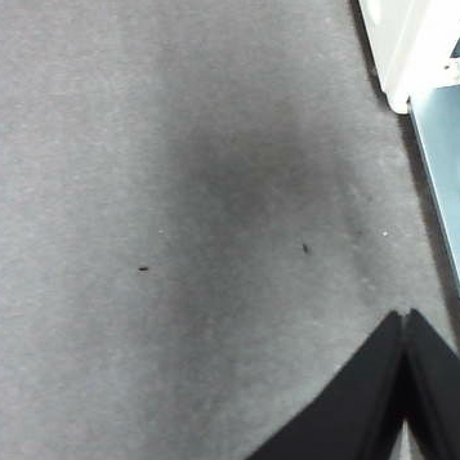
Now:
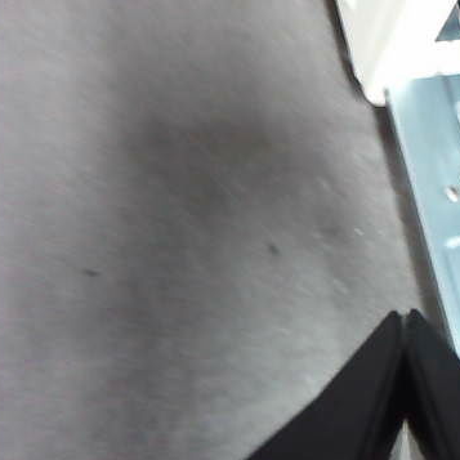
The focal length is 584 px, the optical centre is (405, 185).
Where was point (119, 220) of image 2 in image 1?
[167, 221]
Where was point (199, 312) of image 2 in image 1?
[239, 305]
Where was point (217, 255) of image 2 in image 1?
[255, 254]
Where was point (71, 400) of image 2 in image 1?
[124, 383]
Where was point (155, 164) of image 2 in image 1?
[200, 170]
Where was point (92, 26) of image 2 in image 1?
[144, 46]
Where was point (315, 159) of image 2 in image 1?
[344, 165]
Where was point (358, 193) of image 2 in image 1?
[385, 197]
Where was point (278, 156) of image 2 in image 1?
[311, 163]
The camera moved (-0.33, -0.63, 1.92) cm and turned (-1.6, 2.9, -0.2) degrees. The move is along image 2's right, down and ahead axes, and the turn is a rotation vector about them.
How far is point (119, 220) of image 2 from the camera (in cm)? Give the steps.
In image 1: (167, 221)
Lens distortion: small
With the camera's turn undone = (167, 221) rotated by (1.6, -2.9, 0.2) degrees = (132, 204)
Disparity in y = 204 - 220 = -16 px
Pixels from centre = 204 - 185 = 19 px
Depth = (focal length * move down - pixels from centre * move ahead) / disparity = (584 * (-0.63) - 19 * 1.92) / (-16) = (-367.92 - 36.48) / (-16) = -404.4 / (-16) = 25.3 cm
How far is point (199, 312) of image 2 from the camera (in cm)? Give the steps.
In image 1: (239, 305)
Lens distortion: small
With the camera's turn undone = (239, 305) rotated by (1.6, -2.9, 0.2) degrees = (207, 289)
Disparity in y = 289 - 312 = -23 px
Pixels from centre = 289 - 185 = 104 px
Depth = (focal length * move down - pixels from centre * move ahead) / disparity = (584 * (-0.63) - 104 * 1.92) / (-23) = (-367.92 - 199.68) / (-23) = -567.6 / (-23) = 24.7 cm
